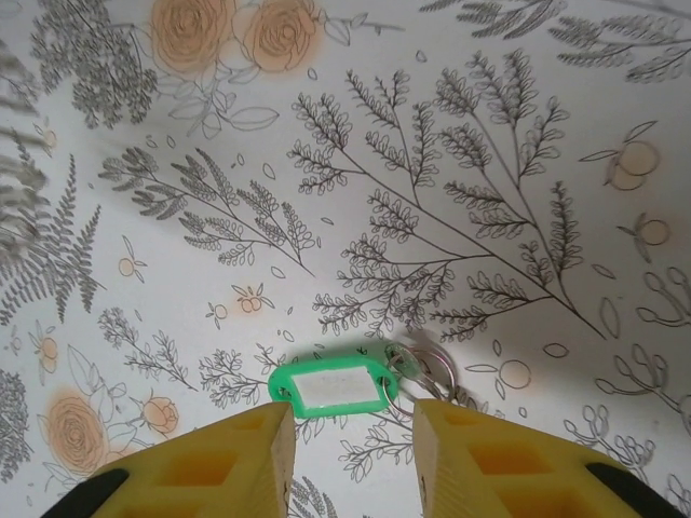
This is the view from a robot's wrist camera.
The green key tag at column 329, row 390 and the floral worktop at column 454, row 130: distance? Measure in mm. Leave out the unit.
95

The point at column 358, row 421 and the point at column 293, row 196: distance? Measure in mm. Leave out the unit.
83

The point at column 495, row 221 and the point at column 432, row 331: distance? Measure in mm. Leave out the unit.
40

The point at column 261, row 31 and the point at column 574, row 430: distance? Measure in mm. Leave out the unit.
167

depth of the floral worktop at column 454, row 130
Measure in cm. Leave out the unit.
13.0

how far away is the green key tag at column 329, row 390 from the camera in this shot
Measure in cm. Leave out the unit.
14.7

